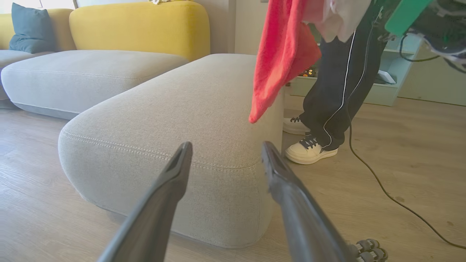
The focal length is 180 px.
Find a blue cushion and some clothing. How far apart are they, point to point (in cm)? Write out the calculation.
Blue cushion: at (34, 35), depth ≈ 129.6 cm
Clothing: at (350, 62), depth ≈ 58.7 cm
Gap in the image plane ≈ 199.4 cm
Depth gap = 129.6 − 58.7 = 70.9 cm
Total distance = √(gap in the image plane² + depth gap²) = √(199.4² + 70.9²) = 211.6 cm
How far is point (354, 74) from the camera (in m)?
0.596
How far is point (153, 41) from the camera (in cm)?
125.9
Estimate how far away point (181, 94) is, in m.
0.532
